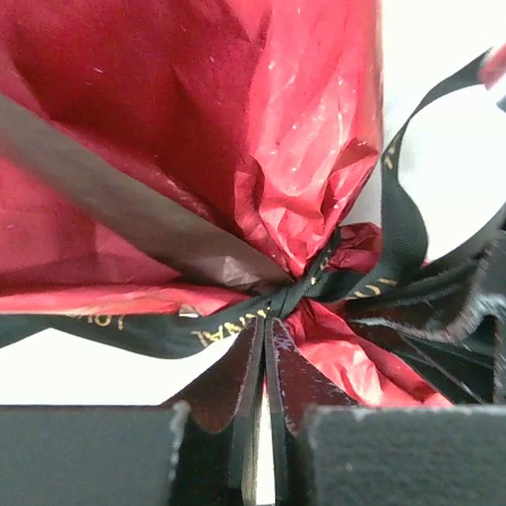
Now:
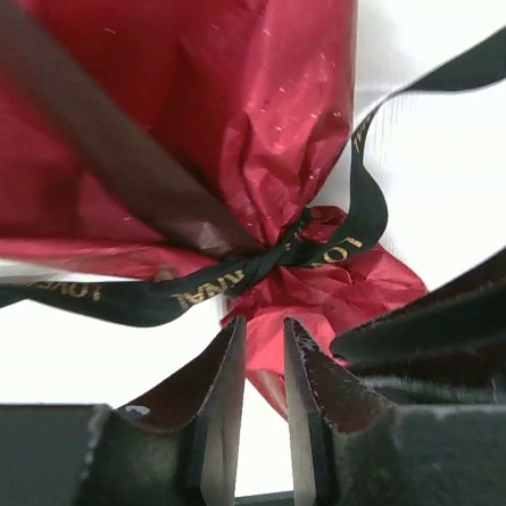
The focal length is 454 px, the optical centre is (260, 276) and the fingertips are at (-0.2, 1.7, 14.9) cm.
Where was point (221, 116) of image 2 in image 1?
[228, 157]
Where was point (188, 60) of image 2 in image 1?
[186, 97]
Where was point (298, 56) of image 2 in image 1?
[311, 88]
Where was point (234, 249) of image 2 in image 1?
[261, 279]
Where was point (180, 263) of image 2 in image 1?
[202, 301]
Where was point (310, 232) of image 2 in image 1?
[339, 259]
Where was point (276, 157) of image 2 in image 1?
[294, 197]
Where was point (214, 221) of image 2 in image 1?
[236, 255]
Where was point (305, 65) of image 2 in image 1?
[320, 97]
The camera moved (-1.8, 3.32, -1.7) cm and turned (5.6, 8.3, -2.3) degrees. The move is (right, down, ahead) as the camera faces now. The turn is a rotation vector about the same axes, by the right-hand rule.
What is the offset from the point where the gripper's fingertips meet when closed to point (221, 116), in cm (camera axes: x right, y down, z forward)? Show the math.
Same point in image 1: (228, 157)
Lens distortion: small
Corrected for the turn = (228, 157) rotated by (-5.6, -8.3, 2.3) degrees = (166, 199)
Parallax in y = 199 - 116 = 83 px
Pixels from centre = 199 - 276 = -77 px
Depth = (focal length * move down - pixels from centre * move ahead) / parallax = (454 * 3.32 - (-77) * (-1.7)) / 83 = (1507.28 - 130.9) / 83 = 1376.38 / 83 = 16.6 cm
Right of the camera = (x - centre x) * depth / focal length = (221 - 260) * 16.6 / 454 = -1.4 cm
Down from the camera = (y - centre y) * depth / focal length = (116 - 276) * 16.6 / 454 = -5.9 cm
Offset = (right, down, depth) - fingertips = (-1.4, -5.9, 16.6) - (-0.2, 1.7, 14.9) = (-1.2, -7.6, 1.7) cm
If I closed now, would that point be between the fingertips? no
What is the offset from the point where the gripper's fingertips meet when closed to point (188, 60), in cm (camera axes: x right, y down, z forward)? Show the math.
Same point in image 1: (186, 97)
Lens distortion: small
Corrected for the turn = (186, 97) rotated by (-5.6, -8.3, 2.3) degrees = (127, 137)
Parallax in y = 137 - 60 = 77 px
Pixels from centre = 137 - 276 = -139 px
Depth = (focal length * move down - pixels from centre * move ahead) / parallax = (454 * 3.32 - (-139) * (-1.7)) / 77 = (1507.28 - 236.3) / 77 = 1270.98 / 77 = 16.5 cm
Right of the camera = (x - centre x) * depth / focal length = (188 - 260) * 16.5 / 454 = -2.6 cm
Down from the camera = (y - centre y) * depth / focal length = (60 - 276) * 16.5 / 454 = -7.9 cm
Offset = (right, down, depth) - fingertips = (-2.6, -7.9, 16.5) - (-0.2, 1.7, 14.9) = (-2.4, -9.6, 1.6) cm
If I closed now, would that point be between the fingertips? no
